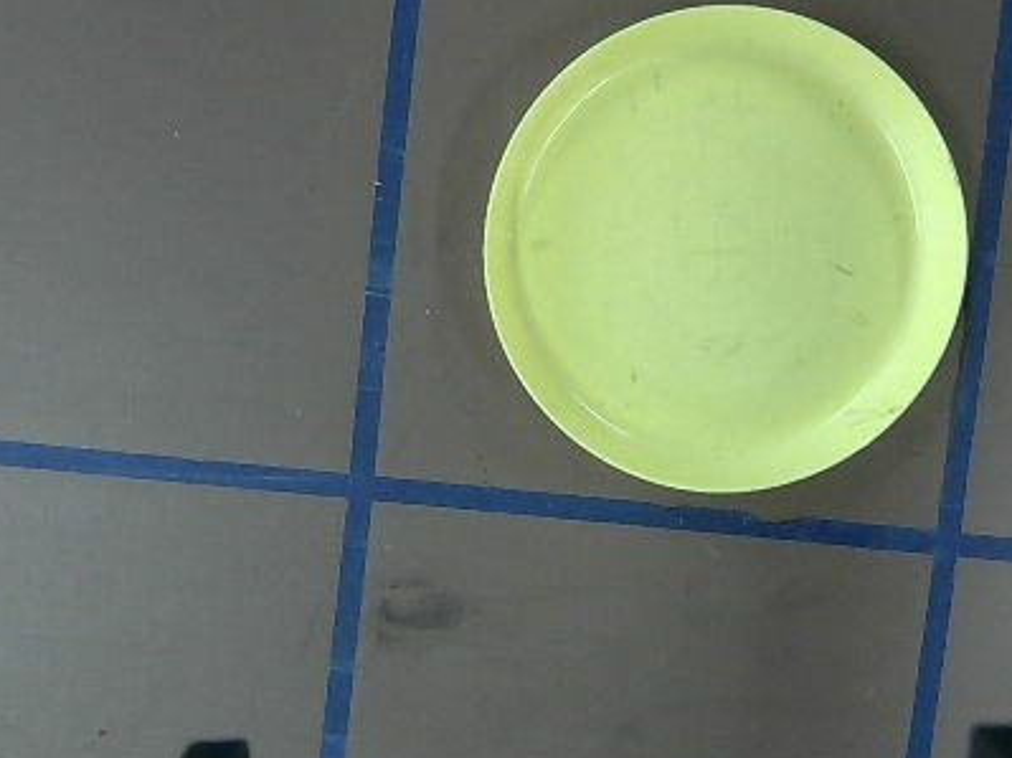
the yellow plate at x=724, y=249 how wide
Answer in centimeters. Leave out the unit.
18.6
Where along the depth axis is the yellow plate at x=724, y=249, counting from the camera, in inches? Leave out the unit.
18.1
